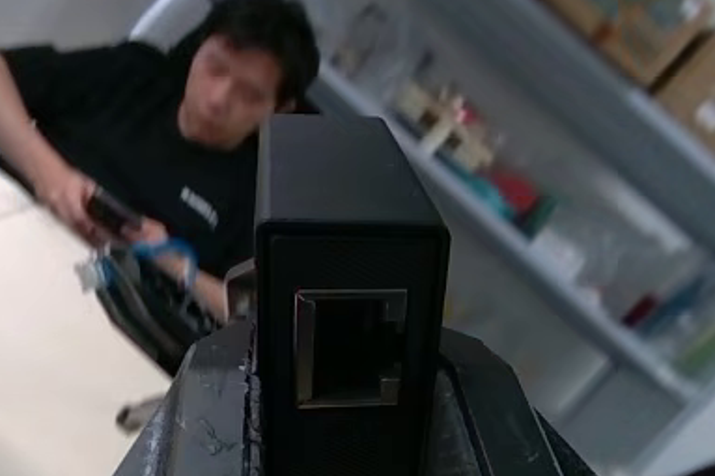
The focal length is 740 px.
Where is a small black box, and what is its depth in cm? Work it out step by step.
Location: (353, 239)
Opposite edges: (260, 373), (434, 373)
Size in pixels = 434 - 260 = 174 px
Actual size ≈ 1.9 cm
Depth = focal length · actual size / size in pixels = 740 · 1.9 / 174 = 8.1 cm
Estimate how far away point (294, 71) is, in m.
1.123
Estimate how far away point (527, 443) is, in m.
0.069
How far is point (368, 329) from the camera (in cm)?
8.0
